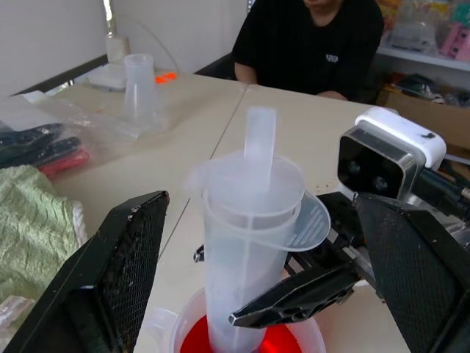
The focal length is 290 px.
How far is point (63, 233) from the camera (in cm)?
28.6
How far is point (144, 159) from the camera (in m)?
0.477
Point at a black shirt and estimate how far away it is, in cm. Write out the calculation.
Pixel: (294, 54)
Edge pixels: (239, 33), (375, 51)
Apparent span = √((375 − 239)² + (51 − 33)²) = 137 px
True span ≈ 46.0 cm
Distance = focal length × true span ÷ apparent span = 290 × 46.0 ÷ 137 = 97.4 cm
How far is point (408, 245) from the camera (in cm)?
7.3
